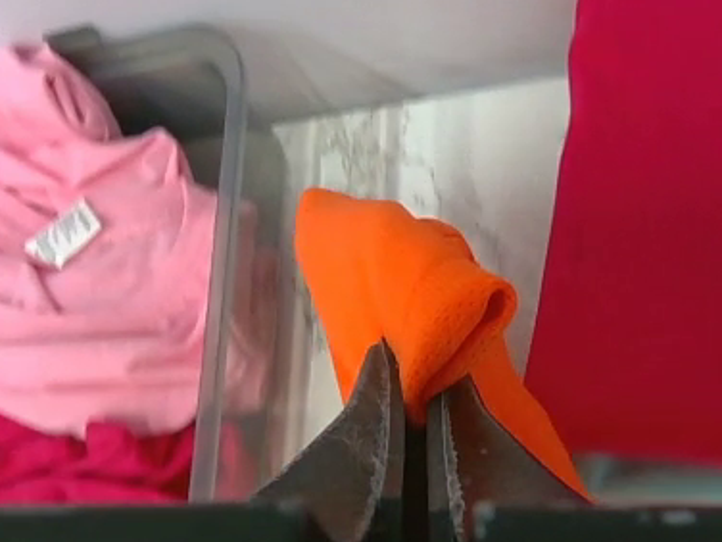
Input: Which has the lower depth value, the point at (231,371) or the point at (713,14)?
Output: point at (713,14)
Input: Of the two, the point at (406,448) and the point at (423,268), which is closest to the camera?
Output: point at (406,448)
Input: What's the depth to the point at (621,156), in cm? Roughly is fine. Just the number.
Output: 30
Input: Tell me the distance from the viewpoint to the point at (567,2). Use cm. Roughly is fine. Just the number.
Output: 34
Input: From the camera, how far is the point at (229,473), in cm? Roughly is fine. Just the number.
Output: 34
